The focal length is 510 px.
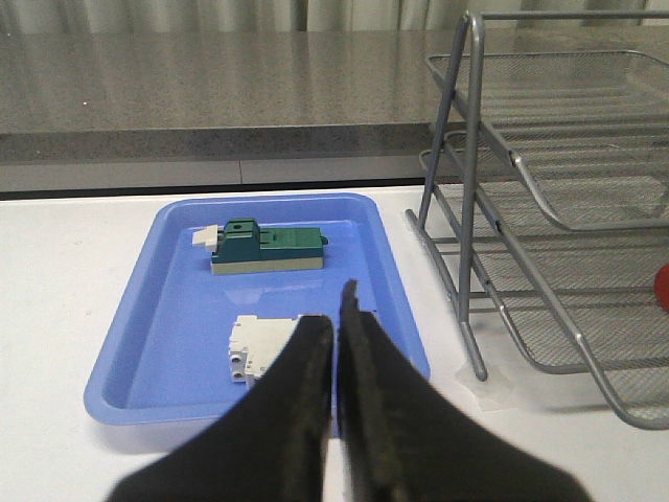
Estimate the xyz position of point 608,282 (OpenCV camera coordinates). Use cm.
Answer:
(27.4, 5.5, 51.7)

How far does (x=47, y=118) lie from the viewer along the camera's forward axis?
69.3 centimetres

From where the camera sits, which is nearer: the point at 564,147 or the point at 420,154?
the point at 564,147

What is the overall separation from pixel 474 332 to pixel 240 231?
25.4cm

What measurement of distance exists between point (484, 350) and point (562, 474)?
1.391 ft

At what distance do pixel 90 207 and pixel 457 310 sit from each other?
1.601 ft

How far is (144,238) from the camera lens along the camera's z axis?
0.614 meters

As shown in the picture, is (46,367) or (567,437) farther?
(46,367)

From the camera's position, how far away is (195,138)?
670 millimetres

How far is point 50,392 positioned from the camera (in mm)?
422

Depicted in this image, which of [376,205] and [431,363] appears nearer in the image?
[431,363]

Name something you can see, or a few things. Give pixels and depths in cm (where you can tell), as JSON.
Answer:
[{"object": "rack", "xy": [470, 188], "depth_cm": 42.6}, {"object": "blue tray", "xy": [158, 315], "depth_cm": 49.4}, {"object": "button", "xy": [661, 286]}]

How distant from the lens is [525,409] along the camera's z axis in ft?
1.344

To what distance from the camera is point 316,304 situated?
1.676 feet

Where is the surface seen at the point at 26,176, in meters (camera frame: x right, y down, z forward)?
(-0.409, -0.068, 0.685)

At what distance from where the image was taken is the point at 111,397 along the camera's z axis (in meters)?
0.388

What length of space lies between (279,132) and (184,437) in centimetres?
40.6

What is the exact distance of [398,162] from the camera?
71.4 cm
